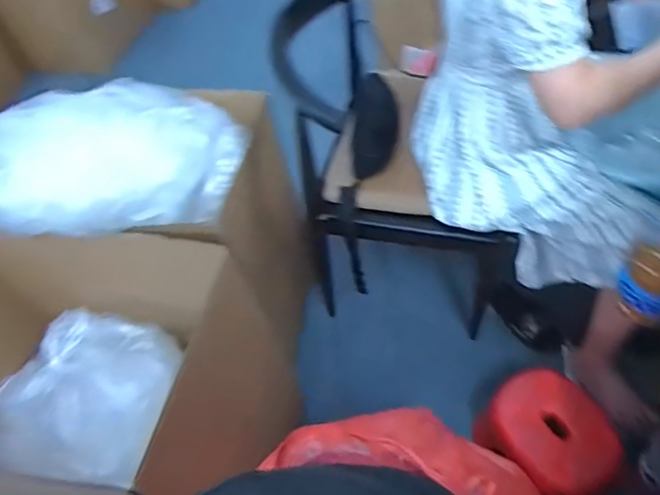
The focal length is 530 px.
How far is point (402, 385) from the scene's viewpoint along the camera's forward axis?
130.0 cm

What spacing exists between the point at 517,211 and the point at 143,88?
78.9 centimetres

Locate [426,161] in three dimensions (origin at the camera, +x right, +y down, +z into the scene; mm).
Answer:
(188, -167, 1014)

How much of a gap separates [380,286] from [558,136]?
1.833 feet

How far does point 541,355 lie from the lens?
1204 millimetres

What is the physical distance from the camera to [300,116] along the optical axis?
995 mm

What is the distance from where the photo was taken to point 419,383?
1288 mm

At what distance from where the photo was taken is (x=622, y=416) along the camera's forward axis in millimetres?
1041

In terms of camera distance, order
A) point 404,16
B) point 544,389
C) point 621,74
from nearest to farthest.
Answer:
1. point 621,74
2. point 544,389
3. point 404,16

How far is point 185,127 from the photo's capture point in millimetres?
935

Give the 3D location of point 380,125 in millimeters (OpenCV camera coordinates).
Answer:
(111, -265, 1149)

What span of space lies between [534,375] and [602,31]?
2.389ft

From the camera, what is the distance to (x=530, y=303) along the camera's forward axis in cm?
120.7

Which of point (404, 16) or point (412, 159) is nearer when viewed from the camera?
point (412, 159)

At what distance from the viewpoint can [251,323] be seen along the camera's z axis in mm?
1050

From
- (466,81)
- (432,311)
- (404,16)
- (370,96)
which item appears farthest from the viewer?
(404,16)

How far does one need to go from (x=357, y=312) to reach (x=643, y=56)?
0.864 m

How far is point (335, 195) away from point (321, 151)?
13.5 centimetres

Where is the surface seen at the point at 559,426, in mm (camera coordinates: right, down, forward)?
(449, 352, 989)

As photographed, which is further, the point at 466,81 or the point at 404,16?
the point at 404,16

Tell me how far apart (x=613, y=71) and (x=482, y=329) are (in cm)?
72.2

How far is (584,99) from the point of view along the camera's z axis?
70.6 cm
